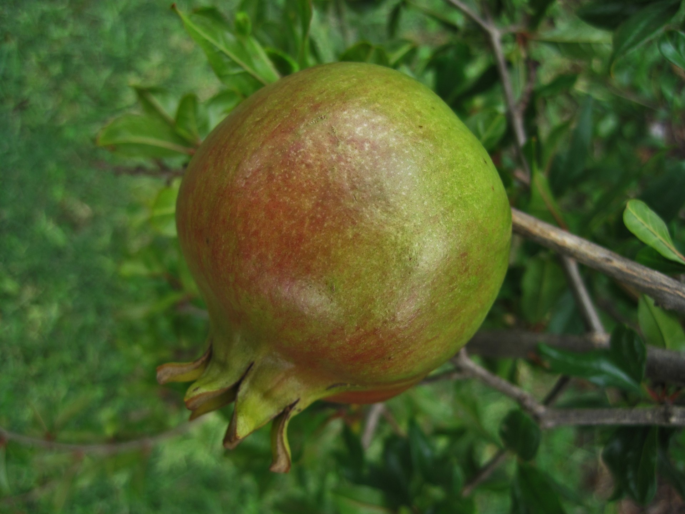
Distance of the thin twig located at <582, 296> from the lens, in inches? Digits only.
8.6
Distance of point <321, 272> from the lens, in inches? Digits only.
6.1
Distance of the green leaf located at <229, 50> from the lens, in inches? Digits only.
7.8
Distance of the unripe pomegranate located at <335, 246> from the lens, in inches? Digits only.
6.0
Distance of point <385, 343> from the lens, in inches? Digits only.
6.3
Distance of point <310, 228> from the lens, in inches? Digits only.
6.1
